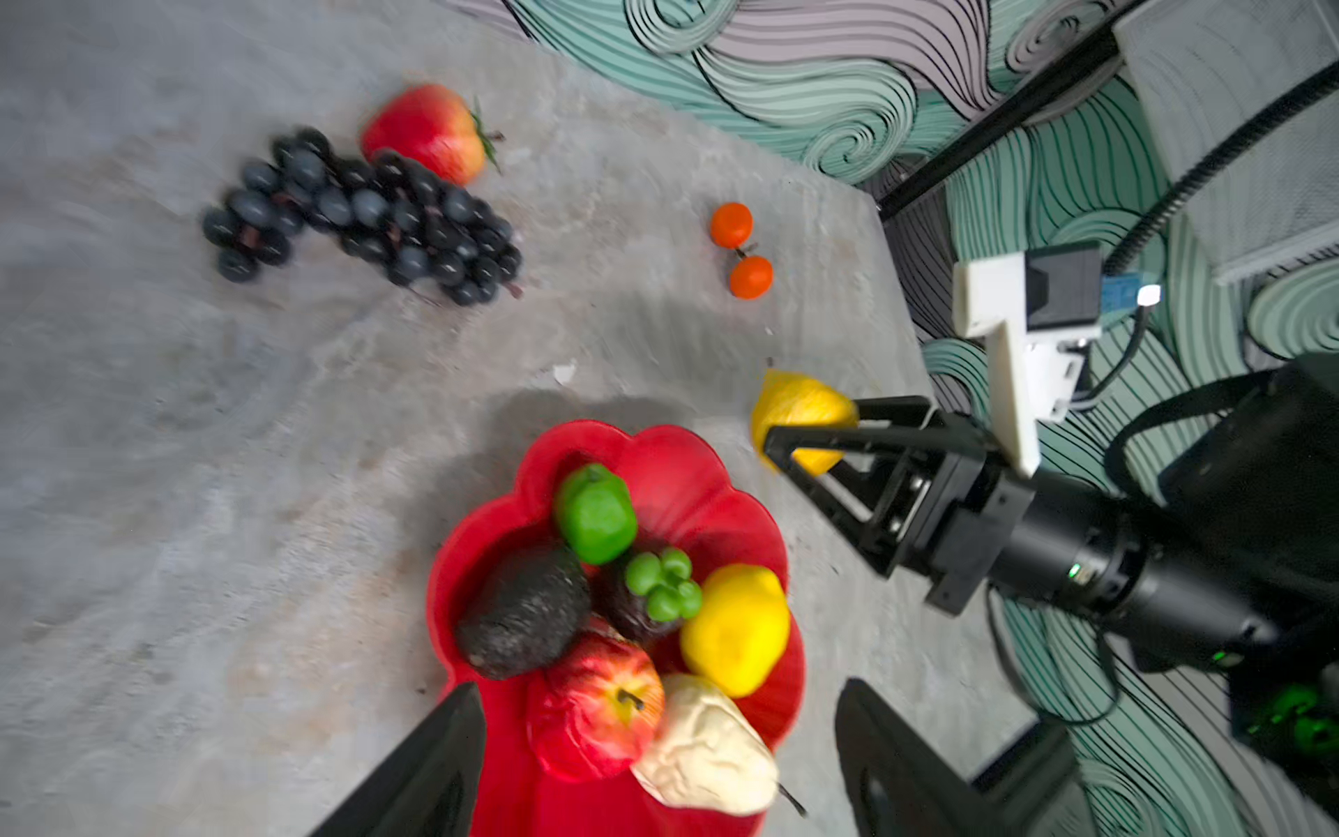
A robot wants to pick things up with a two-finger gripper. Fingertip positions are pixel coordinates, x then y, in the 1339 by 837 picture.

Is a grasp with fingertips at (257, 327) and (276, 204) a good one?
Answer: No

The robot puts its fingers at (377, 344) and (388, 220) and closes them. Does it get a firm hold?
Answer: No

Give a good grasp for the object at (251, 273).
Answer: [[335, 276], [349, 144]]

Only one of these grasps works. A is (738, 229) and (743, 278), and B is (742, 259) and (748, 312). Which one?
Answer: B

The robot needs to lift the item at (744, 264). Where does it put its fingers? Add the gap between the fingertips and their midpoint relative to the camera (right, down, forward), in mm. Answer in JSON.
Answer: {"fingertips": [[720, 259], [766, 308]], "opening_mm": 68, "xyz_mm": [87, -141, 483]}

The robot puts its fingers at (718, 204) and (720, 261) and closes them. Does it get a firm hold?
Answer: Yes

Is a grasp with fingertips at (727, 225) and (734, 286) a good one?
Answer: No

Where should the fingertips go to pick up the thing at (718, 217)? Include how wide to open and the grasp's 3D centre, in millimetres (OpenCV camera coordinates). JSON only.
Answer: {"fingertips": [[693, 225], [750, 243]], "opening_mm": 79, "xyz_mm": [66, -192, 492]}

